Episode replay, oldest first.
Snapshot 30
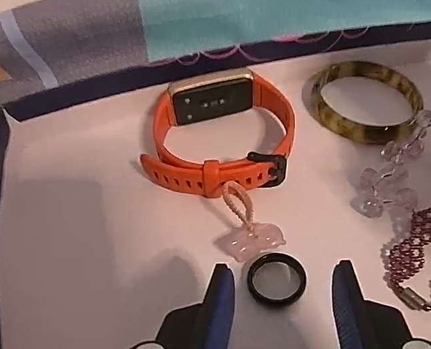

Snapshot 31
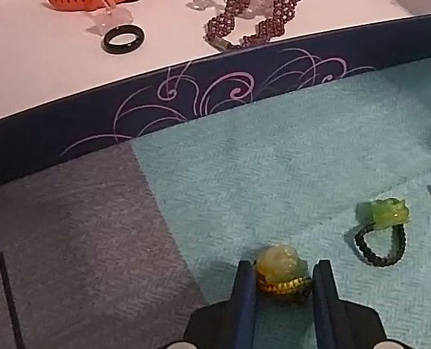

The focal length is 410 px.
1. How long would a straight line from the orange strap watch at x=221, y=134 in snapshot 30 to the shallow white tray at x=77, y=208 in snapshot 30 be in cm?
7.8
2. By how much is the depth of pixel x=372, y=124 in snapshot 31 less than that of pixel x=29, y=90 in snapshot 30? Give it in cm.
9.6
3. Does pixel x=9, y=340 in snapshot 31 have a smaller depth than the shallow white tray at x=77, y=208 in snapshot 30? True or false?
True
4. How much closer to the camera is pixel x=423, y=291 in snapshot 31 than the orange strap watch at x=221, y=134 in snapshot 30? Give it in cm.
7.9
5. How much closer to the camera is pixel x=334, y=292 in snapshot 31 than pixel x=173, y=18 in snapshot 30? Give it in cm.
15.6
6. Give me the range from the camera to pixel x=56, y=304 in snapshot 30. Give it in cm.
15.1
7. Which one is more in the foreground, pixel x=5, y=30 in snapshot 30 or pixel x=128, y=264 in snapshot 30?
pixel x=128, y=264 in snapshot 30
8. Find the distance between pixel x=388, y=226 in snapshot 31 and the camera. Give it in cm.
13.6
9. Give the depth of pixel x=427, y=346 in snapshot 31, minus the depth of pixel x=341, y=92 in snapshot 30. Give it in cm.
-10.9
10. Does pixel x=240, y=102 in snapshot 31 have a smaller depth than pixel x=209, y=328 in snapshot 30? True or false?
False
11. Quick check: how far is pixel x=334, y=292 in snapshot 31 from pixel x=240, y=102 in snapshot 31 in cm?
10.1
